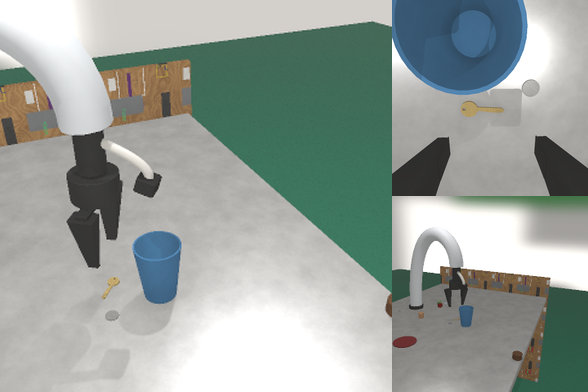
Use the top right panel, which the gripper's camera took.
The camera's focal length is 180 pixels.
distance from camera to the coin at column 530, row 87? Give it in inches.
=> 8.4 in.
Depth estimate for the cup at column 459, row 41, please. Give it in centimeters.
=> 19.5 cm.
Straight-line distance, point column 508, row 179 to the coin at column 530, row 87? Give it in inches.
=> 5.7 in.
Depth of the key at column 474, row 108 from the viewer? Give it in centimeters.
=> 22.1 cm.
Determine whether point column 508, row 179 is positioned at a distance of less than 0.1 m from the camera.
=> No.
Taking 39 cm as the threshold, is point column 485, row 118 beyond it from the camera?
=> No.
